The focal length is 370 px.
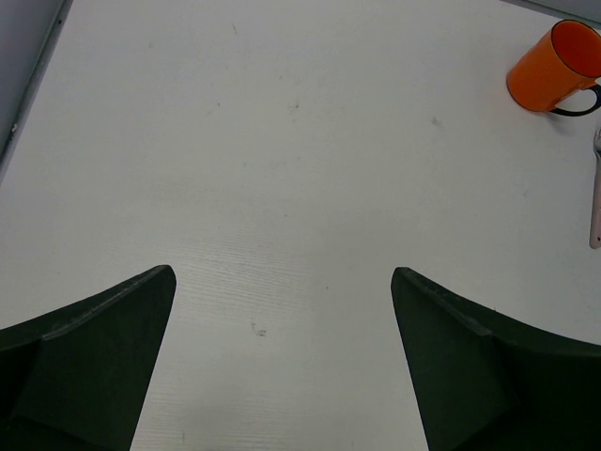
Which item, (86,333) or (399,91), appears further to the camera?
(399,91)

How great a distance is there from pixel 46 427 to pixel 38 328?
0.021m

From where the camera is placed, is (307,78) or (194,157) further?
(307,78)

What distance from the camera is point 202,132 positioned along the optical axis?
416 millimetres

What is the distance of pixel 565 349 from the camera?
6.4cm

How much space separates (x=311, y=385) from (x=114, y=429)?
0.965 feet

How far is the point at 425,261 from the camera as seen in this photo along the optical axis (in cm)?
42.6

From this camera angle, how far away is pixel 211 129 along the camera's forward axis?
1.374 ft

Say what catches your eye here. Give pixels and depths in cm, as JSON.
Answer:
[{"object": "fork", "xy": [596, 208], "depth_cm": 49.0}]

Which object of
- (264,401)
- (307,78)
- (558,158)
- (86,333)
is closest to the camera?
(86,333)

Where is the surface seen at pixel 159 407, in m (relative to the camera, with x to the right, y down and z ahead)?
(-0.128, 0.164, 0.339)

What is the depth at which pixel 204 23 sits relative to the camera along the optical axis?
458mm

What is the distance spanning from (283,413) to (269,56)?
0.412 meters

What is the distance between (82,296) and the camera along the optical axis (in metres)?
0.352

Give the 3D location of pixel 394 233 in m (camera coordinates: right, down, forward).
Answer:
(0.114, 0.002, 0.428)

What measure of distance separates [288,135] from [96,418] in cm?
38.1

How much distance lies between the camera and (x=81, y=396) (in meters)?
0.085

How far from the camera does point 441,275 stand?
1.395 ft
